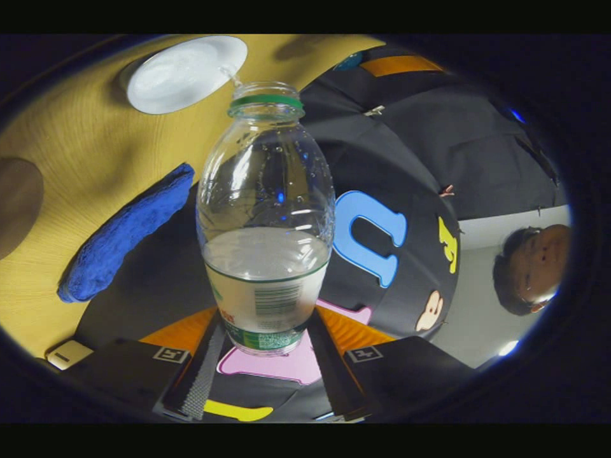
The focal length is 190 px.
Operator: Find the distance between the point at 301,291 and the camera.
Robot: About 9 cm.
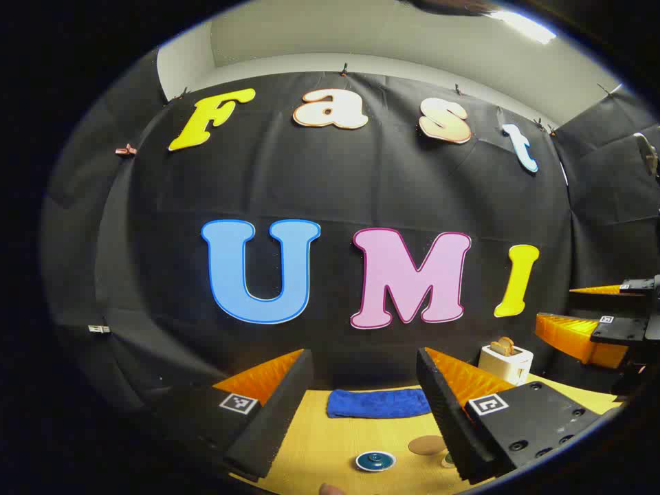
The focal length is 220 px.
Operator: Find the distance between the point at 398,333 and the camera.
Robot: About 59 cm.
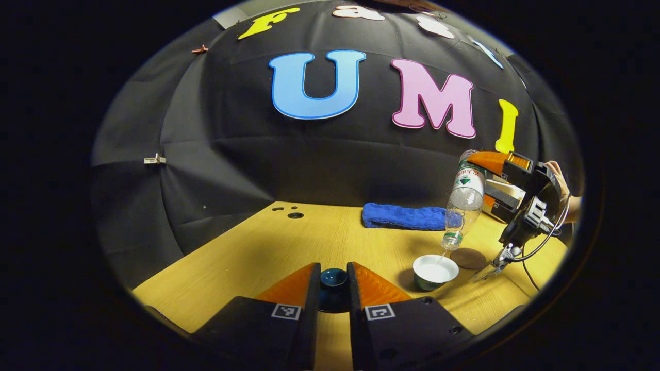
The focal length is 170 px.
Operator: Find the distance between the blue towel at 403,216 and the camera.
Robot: About 52 cm.
